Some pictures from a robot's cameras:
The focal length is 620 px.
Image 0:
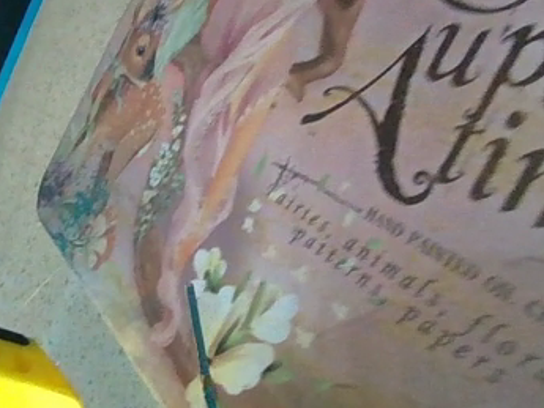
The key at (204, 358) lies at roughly 12.0 centimetres from the camera.
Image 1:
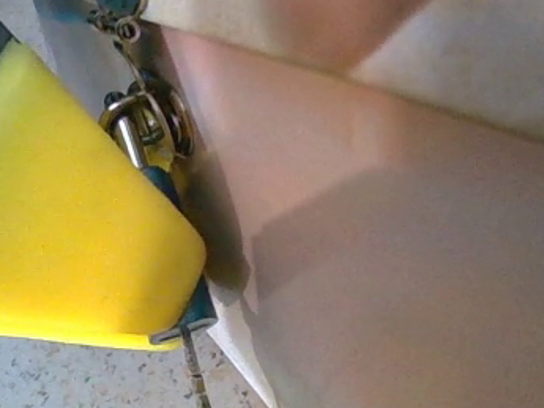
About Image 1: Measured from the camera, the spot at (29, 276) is 7.3 centimetres away.
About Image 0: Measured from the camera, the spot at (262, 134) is 13.6 centimetres away.
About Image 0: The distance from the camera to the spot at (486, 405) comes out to 8.3 centimetres.
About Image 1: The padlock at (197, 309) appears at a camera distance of 8.9 centimetres.
